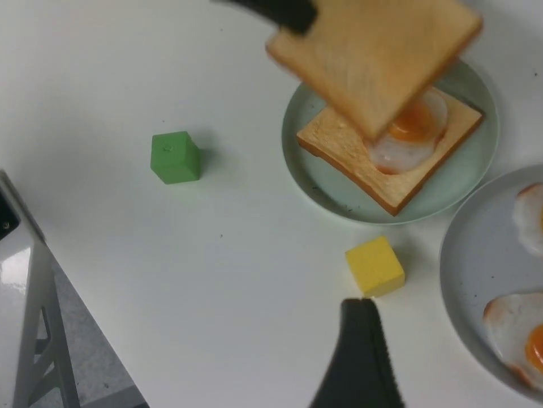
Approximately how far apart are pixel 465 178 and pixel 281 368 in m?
0.22

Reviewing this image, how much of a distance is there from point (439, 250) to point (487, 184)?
68mm

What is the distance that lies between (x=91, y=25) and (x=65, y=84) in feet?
0.28

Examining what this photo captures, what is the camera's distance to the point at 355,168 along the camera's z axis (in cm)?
44.8

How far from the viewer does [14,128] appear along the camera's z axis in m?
0.58

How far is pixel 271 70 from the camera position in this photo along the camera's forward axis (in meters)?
0.53

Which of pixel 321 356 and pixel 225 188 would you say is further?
pixel 225 188

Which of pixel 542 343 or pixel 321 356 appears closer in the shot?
pixel 542 343

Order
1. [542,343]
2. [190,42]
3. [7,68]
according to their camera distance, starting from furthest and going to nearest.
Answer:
1. [7,68]
2. [190,42]
3. [542,343]

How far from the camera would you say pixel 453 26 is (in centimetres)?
32.7

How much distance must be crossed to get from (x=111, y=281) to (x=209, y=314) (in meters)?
0.10

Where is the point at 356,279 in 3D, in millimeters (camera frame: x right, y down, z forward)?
(66, 58, 394)

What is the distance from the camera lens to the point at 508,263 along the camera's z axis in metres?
0.40

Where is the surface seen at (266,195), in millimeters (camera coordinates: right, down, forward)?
(-5, -8, 477)

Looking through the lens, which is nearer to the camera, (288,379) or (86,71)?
(288,379)

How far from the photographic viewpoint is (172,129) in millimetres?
533

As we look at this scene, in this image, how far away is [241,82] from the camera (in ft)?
1.76

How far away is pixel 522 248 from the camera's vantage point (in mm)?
402

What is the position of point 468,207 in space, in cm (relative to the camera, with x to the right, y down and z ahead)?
(15.8, 0.3, 41.2)

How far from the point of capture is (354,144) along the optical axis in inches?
18.02

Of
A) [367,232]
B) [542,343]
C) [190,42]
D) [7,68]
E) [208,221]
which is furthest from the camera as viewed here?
[7,68]

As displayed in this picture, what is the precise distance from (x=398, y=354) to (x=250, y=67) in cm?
32.0

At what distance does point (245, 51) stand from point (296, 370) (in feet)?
1.09
